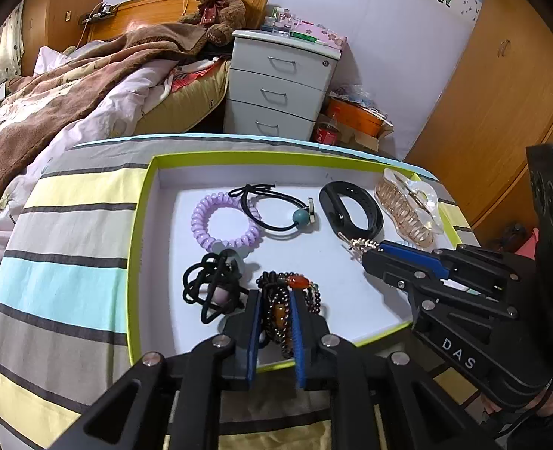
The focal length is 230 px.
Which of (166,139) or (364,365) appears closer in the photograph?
(364,365)

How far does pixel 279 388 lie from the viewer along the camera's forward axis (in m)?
0.108

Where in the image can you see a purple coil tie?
[222,223]

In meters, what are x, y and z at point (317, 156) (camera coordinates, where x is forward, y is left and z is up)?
(0.199, -0.036, 0.062)

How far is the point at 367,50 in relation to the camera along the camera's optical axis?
894 millimetres

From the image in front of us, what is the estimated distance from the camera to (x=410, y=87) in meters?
0.961

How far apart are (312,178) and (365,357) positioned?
0.559 ft

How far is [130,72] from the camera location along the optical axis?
0.431 meters

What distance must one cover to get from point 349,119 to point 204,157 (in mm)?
1049

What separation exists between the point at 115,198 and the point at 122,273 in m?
0.075

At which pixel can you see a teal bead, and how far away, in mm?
[300, 217], 172 mm

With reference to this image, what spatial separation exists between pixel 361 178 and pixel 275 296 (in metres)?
0.165

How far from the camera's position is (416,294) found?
103mm

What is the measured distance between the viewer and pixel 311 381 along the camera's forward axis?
63 mm

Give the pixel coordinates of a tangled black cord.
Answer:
(210,286)

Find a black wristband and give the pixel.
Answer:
(351,213)

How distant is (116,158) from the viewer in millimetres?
192

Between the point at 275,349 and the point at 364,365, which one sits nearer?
the point at 364,365

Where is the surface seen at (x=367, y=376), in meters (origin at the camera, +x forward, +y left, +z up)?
(0.062, -0.032, -0.052)

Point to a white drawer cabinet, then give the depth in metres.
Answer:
(278, 88), 0.780 metres

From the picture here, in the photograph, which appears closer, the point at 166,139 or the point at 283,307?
the point at 283,307

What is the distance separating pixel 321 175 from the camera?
214mm

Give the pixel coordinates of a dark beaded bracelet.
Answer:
[278,301]
